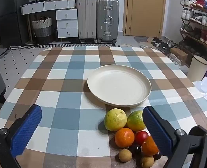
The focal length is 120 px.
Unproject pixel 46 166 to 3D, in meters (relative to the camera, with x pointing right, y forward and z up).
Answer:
(-0.128, 0.216, -0.204)

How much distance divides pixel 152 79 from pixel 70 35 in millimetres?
2222

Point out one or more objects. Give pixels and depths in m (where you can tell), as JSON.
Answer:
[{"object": "empty cream plate", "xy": [119, 85], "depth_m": 0.478}, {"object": "shoe rack", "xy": [201, 24]}, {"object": "cherry tomato", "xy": [141, 137], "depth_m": 0.280}]

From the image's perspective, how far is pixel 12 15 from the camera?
1596 millimetres

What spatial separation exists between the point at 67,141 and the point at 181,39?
3187 mm

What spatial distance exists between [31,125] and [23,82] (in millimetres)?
453

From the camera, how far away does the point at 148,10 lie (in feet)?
8.78

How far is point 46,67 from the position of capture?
1.834 feet

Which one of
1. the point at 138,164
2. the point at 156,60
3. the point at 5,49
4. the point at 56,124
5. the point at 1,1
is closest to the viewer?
the point at 138,164

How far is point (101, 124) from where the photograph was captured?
1.123ft

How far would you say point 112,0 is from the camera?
1.91 meters

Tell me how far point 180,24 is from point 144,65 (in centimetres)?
278.1

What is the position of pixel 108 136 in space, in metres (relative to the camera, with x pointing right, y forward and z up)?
(0.016, 0.310, -0.146)

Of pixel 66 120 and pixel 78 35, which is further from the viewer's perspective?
pixel 78 35

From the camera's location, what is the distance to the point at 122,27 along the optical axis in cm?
293.9

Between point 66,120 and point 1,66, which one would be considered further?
point 1,66

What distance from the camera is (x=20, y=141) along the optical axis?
0.228ft

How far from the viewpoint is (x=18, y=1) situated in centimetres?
152.1
